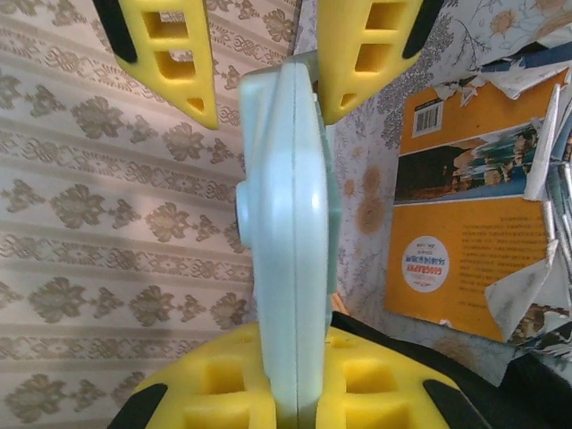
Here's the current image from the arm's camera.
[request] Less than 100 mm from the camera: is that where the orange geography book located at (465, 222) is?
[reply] no
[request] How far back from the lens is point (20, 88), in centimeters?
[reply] 49 cm
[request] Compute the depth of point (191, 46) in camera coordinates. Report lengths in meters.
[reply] 0.09 m
